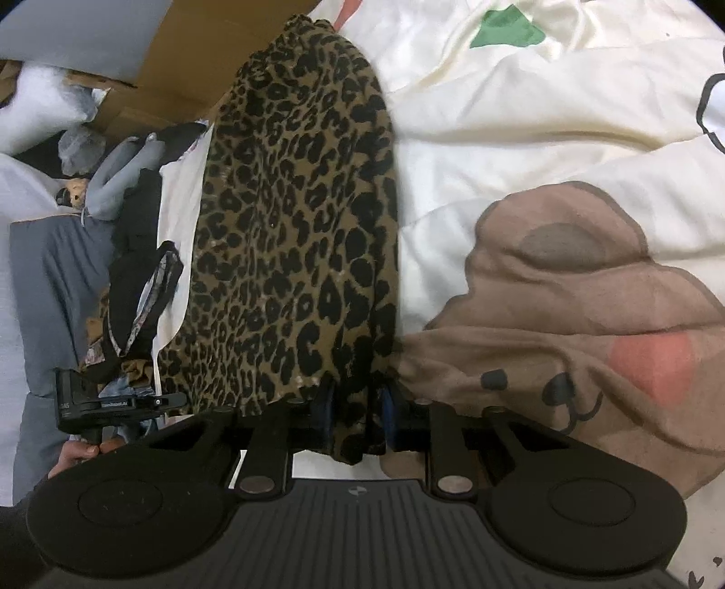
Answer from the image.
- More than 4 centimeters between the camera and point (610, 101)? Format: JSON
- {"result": true}
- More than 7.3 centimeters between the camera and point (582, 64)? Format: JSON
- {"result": true}
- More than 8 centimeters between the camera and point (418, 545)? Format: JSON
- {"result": false}
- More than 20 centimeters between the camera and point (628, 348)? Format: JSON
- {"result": false}
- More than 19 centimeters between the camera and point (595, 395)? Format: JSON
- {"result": false}
